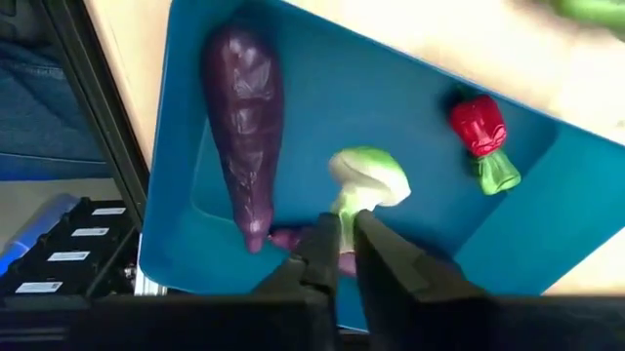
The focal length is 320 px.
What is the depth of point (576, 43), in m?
0.19
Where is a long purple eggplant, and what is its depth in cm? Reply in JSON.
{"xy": [244, 116], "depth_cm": 16.9}
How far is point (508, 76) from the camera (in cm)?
20.2
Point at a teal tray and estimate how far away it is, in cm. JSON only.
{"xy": [420, 146], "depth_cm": 23.0}
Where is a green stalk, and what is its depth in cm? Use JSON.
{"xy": [498, 172], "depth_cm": 21.4}
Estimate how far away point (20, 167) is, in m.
0.39
